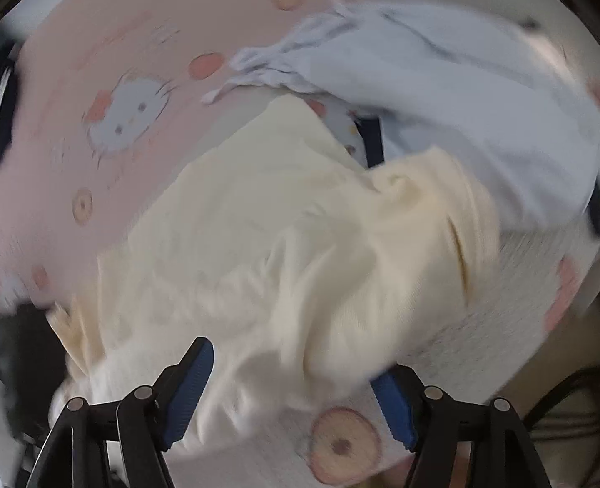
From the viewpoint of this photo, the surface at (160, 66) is 13 in away.
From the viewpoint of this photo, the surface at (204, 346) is 4 in away.
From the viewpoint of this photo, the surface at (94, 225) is 13 in away.
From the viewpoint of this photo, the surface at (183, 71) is 13 in away.
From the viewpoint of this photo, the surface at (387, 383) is 3 in away.
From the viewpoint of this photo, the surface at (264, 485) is 5 in away.
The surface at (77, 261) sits 13 in from the camera.
